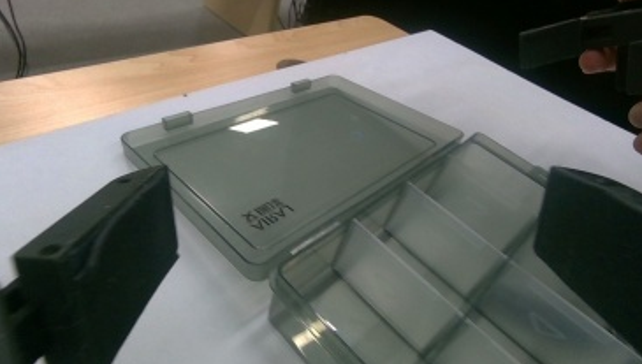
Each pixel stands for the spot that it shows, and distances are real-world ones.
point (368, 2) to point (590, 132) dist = 92cm
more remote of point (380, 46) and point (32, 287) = point (380, 46)
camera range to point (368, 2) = 117cm
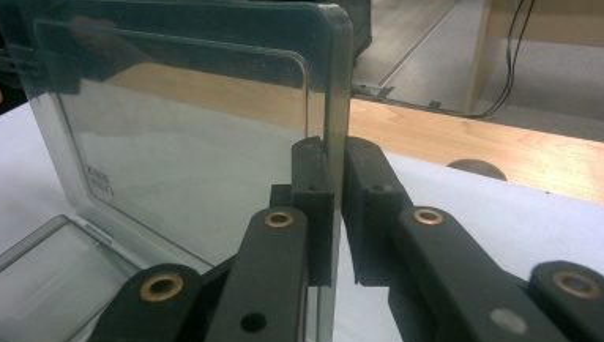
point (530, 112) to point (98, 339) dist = 170cm
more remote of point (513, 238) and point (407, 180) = point (407, 180)
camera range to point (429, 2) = 260cm
